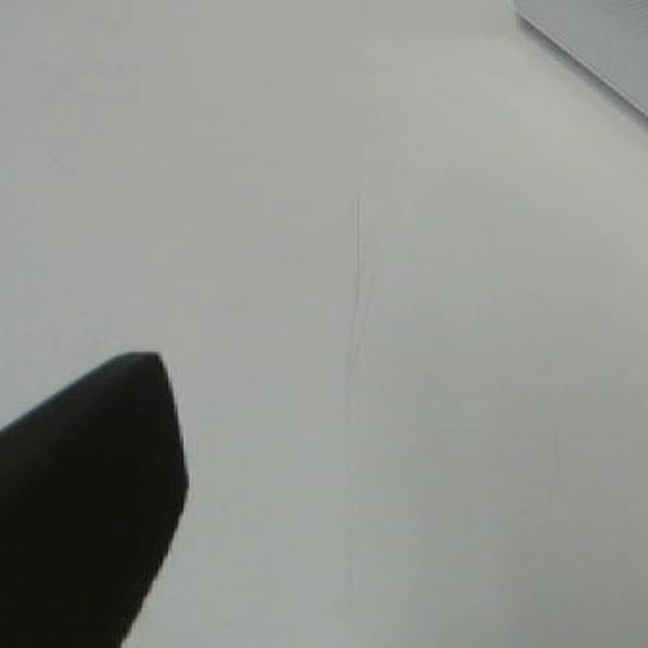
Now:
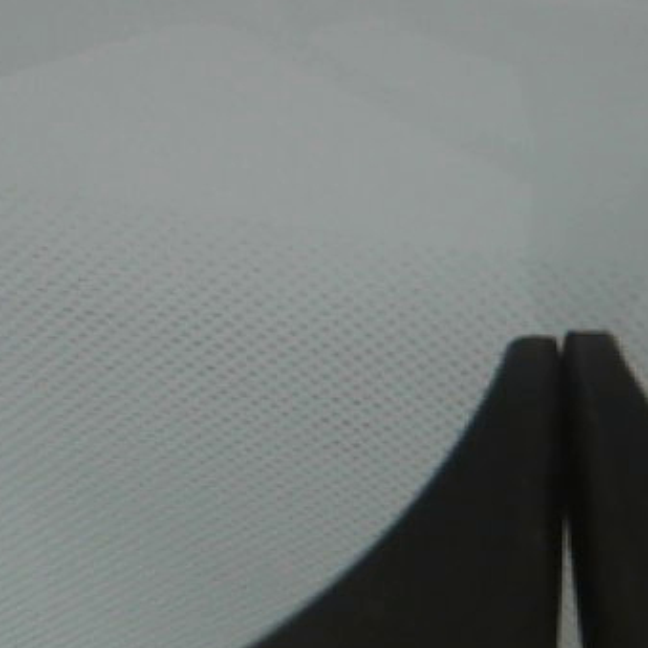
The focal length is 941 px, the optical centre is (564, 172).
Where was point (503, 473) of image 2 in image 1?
on the gripper
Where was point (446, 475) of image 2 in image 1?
on the gripper
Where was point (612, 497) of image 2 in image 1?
on the gripper
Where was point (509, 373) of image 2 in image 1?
on the gripper
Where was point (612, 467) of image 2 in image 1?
on the gripper
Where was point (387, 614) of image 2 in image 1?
on the gripper
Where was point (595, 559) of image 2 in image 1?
on the gripper
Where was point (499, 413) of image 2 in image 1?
on the gripper
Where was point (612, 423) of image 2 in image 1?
on the gripper
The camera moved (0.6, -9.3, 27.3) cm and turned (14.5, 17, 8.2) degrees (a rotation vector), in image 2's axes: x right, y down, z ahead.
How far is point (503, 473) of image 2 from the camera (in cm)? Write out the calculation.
Match in image 1: it moves with the camera, so can't triangulate
Estimated depth ≈ 8.5 cm
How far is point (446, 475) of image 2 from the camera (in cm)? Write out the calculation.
Match in image 1: it moves with the camera, so can't triangulate
Estimated depth ≈ 8.6 cm
